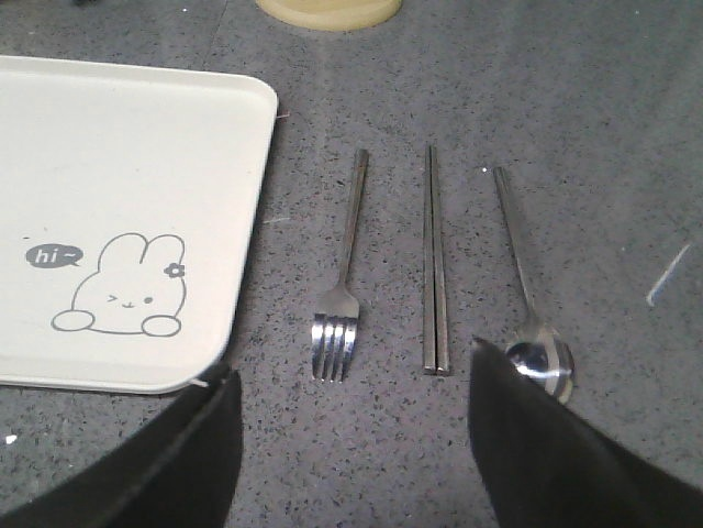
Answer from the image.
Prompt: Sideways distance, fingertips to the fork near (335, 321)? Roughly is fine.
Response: Left by 0.01m.

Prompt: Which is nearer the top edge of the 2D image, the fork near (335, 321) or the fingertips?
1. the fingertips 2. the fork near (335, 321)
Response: 2. the fork near (335, 321)

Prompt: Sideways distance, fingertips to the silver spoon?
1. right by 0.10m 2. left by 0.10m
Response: 1. right by 0.10m

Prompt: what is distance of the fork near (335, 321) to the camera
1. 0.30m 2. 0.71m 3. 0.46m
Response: 1. 0.30m

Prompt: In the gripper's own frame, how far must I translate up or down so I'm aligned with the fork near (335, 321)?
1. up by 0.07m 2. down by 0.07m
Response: 2. down by 0.07m

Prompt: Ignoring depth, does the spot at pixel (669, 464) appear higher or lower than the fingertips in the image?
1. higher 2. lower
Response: 2. lower

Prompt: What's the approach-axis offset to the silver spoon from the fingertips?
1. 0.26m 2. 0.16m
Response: 2. 0.16m

